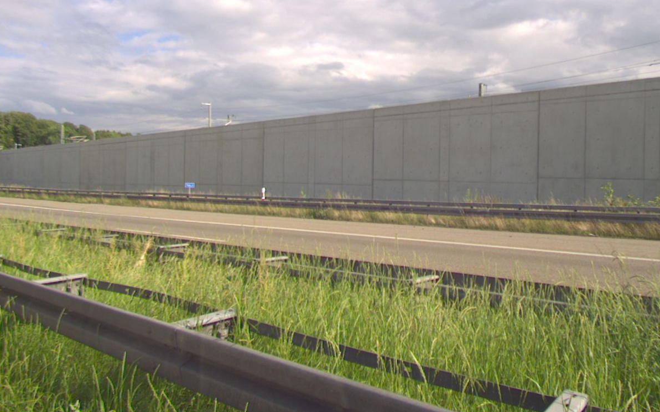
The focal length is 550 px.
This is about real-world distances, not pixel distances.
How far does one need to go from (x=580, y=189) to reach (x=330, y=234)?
12550 millimetres

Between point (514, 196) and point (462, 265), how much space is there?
53.5 feet

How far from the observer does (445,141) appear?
28059mm

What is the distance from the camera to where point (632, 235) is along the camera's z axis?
1610 cm

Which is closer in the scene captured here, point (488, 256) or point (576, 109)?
point (488, 256)

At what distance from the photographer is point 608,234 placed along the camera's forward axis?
54.7ft

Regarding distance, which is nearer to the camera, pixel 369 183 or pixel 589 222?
pixel 589 222

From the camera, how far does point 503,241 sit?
49.8 ft

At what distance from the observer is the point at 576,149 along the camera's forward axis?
2333 cm

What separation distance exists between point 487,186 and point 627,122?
7.02 m

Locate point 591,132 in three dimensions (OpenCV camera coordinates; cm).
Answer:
(1130, -305, 2281)

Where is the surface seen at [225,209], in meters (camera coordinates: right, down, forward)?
(-5.67, 0.13, 31.08)

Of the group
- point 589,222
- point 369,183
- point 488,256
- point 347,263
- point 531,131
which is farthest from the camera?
point 369,183

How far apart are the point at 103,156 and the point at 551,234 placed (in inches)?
1903

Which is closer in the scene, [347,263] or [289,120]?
[347,263]

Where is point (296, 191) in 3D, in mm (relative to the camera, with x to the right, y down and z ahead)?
(-2098, -954, 36209)

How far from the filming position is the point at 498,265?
10492 mm

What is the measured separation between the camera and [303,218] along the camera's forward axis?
26.5m

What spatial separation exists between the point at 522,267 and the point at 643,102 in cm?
1527

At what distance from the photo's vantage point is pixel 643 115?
839 inches

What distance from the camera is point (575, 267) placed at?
10.2 m

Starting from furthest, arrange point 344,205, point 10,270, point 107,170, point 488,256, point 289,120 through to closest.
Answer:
point 107,170, point 289,120, point 344,205, point 488,256, point 10,270

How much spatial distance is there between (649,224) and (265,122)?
2698 centimetres
